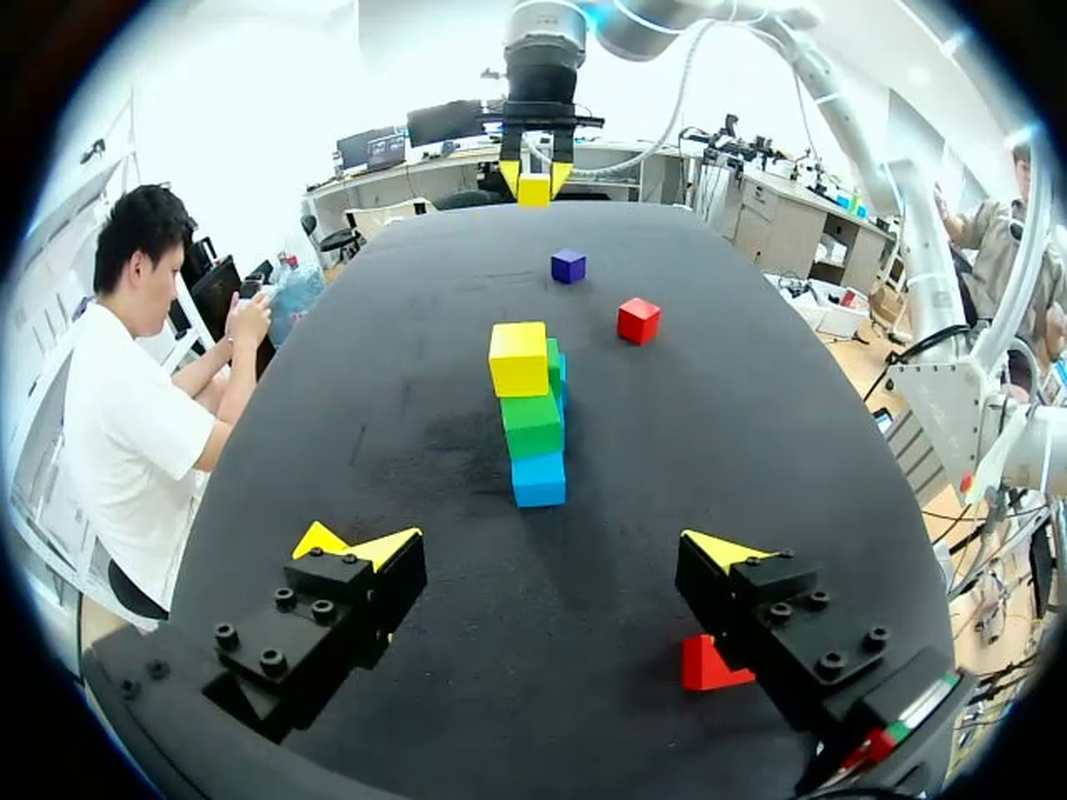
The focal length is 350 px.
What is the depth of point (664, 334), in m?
0.340
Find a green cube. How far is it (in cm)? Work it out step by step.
Pixel: (530, 417)
Edges: (528, 396), (537, 454)
Apparent size = √((537 - 528)² + (454 - 396)²) = 59 px
Real size ≈ 3.4 cm
Depth = focal length · real size / apparent size = 350 · 3.4 / 59 = 20.2 cm
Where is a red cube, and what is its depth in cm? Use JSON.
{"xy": [639, 315], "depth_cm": 30.8}
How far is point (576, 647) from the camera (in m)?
0.159
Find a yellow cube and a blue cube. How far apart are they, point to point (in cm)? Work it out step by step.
Yellow cube: pixel (520, 342), depth ≈ 18.9 cm
Blue cube: pixel (539, 479), depth ≈ 20.1 cm
Difference in the image plane ≈ 7.8 cm
Depth difference = 20.1 - 18.9 = 1.2 cm
Total distance = √(difference in the image plane² + depth difference²) = √(7.8² + 1.2²) = 7.9 cm
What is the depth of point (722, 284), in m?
0.420
